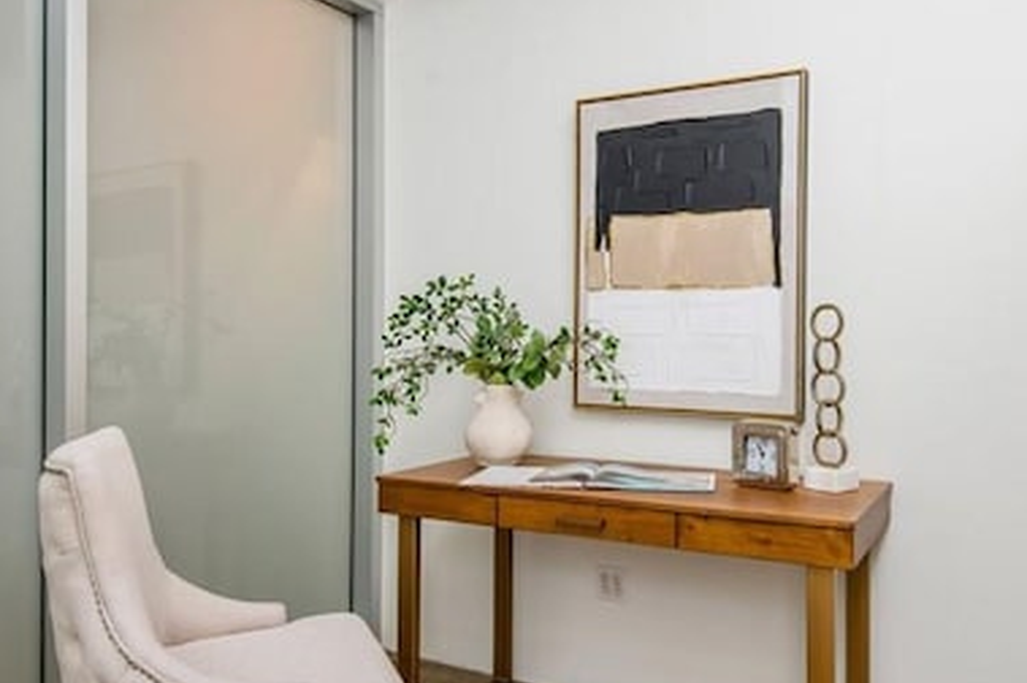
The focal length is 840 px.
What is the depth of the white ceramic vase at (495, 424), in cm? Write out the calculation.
Opposite edges: (499, 384), (499, 464)
Real size ~ 24.0 cm
Apparent size = 464 - 384 = 80 px
Depth = focal length * real size / apparent size = 840 * 24.0 / 80 = 252.0 cm
